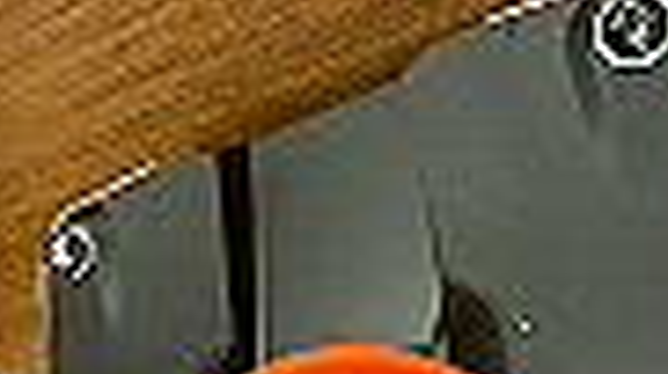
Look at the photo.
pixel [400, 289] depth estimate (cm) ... 51.3
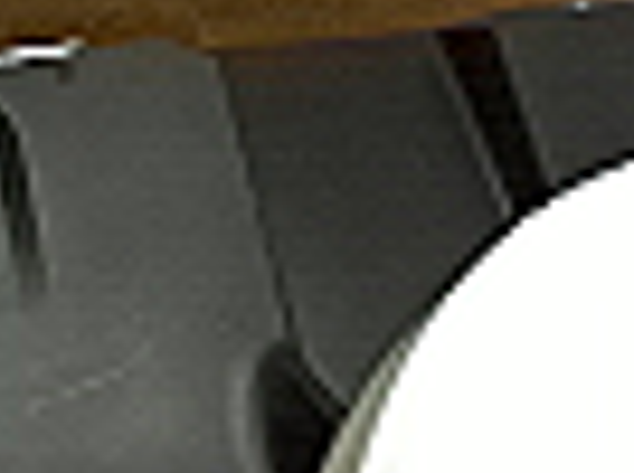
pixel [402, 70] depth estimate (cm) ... 61.5
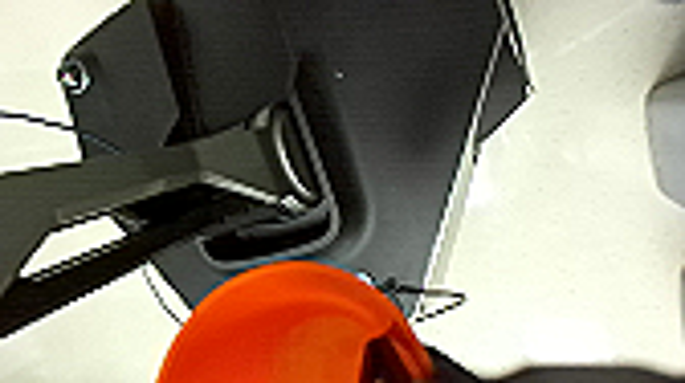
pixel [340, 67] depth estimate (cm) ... 42.5
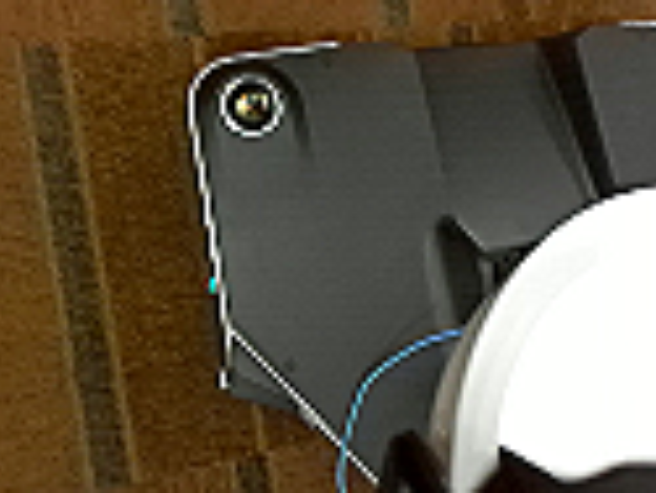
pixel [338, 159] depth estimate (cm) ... 43.1
